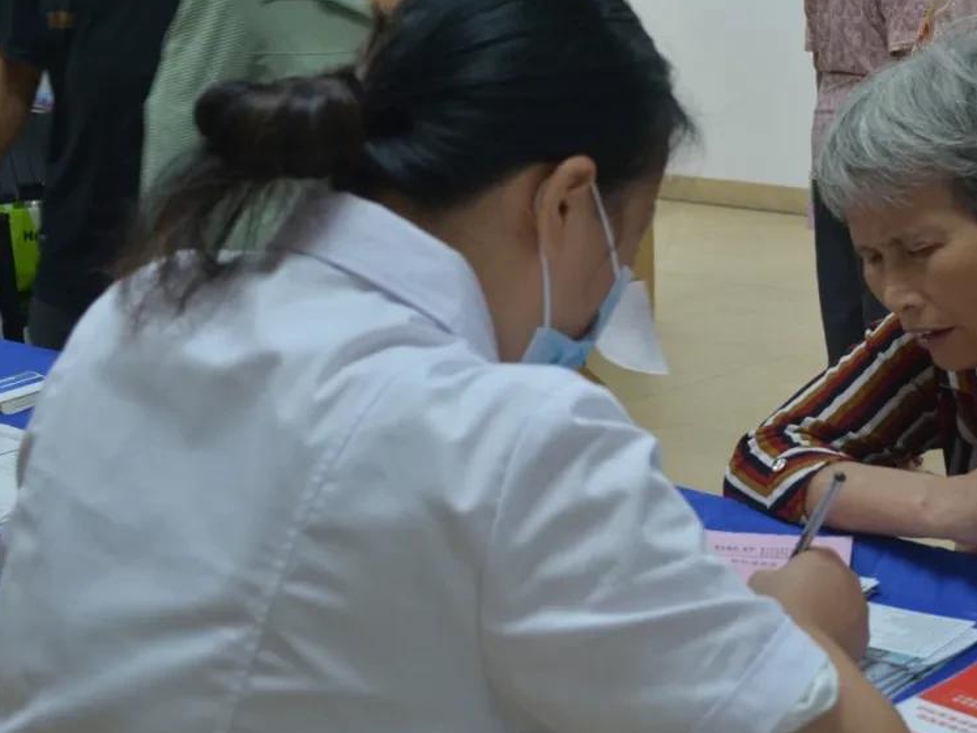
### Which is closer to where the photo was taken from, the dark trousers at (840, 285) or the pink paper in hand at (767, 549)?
the pink paper in hand

